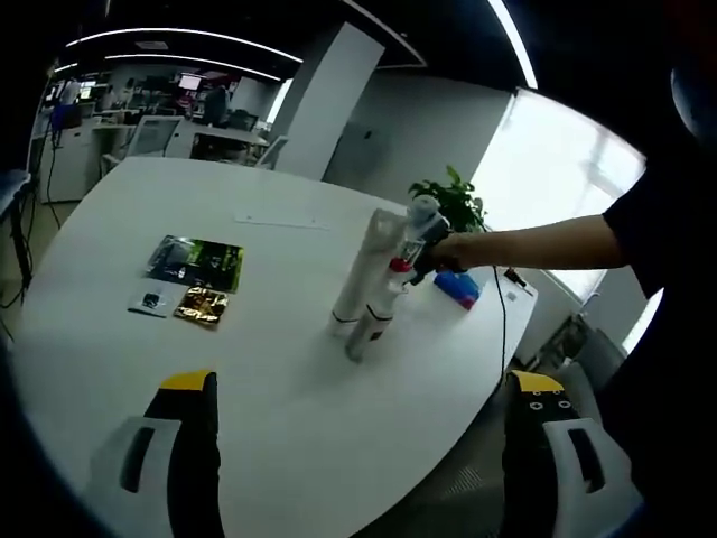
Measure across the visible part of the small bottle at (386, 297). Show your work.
Real size ≈ 14.9 cm
Edges: (353, 360), (406, 261)
Size in the image = sqrt((406 - 353)^2 + (360 - 261)^2) = 112 px
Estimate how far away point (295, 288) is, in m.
0.38
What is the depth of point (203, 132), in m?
1.57
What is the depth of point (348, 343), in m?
0.31
